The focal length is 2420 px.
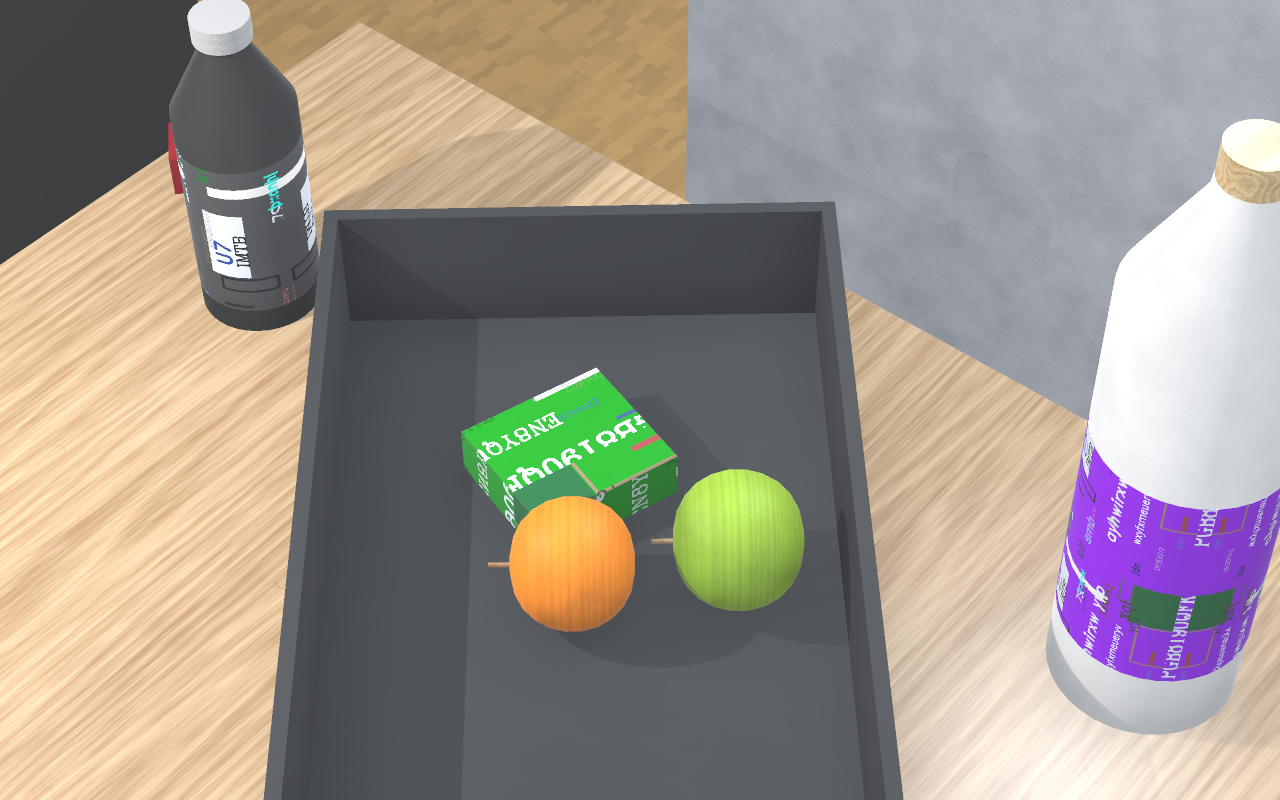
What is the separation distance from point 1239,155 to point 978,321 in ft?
2.85

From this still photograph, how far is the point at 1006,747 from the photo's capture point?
1.09 m

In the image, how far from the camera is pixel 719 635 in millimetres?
1131

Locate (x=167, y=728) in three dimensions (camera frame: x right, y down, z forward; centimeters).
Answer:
(-21.5, 14.9, 109.9)

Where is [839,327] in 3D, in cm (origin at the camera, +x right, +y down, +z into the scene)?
(9.7, -3.5, 116.9)

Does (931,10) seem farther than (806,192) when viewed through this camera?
No

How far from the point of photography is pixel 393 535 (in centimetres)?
117.4

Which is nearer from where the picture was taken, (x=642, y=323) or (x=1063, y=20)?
(x=642, y=323)

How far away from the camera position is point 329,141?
138.2 cm

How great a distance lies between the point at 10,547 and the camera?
1.17m

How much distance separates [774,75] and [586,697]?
75.9 cm

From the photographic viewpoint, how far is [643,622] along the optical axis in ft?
3.73

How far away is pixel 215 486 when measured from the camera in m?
1.20

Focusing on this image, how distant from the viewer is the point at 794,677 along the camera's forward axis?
1.11 meters

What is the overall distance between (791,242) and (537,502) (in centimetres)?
20.3

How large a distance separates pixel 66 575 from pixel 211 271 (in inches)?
7.28

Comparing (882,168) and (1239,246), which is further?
(882,168)
